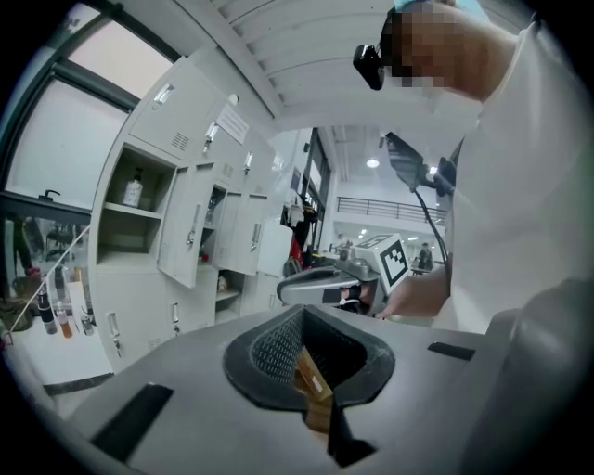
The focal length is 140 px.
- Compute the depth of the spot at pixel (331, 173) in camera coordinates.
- Close to 551.1 cm.
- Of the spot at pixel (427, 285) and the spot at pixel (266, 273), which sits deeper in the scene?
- That's the spot at pixel (266, 273).
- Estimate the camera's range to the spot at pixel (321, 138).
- I'd say 393.5 cm.
